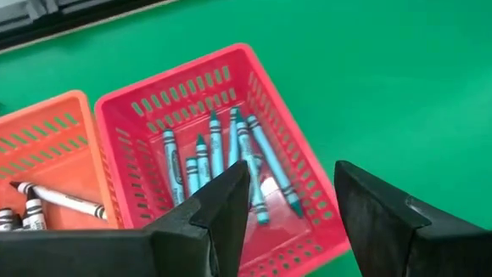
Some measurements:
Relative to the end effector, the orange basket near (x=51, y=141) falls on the left.
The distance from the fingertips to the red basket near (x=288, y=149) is 8.2 cm.
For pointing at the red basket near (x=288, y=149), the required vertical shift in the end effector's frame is down.
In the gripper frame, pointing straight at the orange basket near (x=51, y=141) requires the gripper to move down.
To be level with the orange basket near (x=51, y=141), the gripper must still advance 8.7 cm.
